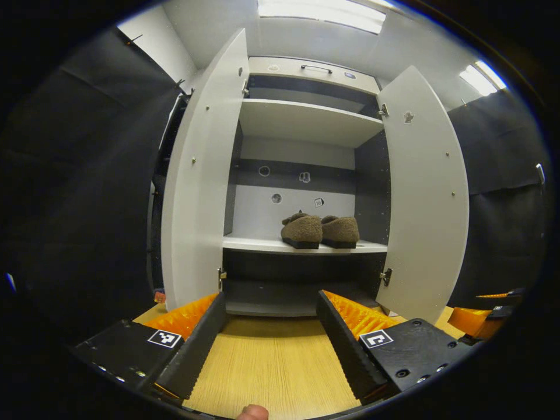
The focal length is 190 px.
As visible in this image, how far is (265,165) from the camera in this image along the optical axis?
70.9 centimetres

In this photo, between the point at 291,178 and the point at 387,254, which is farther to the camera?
the point at 291,178

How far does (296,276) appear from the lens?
666mm

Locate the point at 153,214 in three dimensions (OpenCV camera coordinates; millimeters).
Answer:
(-716, 29, 885)

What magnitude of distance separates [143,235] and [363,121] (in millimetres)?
1169

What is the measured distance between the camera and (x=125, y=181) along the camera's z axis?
666 mm

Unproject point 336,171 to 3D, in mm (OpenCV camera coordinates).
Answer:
(235, -179, 729)

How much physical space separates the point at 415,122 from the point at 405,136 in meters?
0.06

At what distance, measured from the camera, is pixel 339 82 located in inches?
19.19

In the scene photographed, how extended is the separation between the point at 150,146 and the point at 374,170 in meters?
1.11

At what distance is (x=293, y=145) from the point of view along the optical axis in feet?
2.33

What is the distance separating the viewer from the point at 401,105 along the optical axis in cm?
37.0

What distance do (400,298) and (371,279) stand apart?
0.15 meters

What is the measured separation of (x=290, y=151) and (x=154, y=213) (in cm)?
82.4

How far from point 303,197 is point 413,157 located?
0.45m

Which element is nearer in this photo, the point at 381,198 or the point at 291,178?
the point at 381,198

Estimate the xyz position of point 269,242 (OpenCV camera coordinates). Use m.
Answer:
(-0.028, 0.098, 0.487)

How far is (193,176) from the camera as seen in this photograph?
220 millimetres

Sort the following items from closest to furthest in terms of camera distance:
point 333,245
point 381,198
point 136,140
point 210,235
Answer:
point 210,235, point 333,245, point 381,198, point 136,140

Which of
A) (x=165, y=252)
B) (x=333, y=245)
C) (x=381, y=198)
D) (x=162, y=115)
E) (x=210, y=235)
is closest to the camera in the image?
(x=165, y=252)

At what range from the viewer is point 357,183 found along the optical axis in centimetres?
71.2

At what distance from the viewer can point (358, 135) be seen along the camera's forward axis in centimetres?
59.2

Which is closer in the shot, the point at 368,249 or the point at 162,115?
the point at 368,249
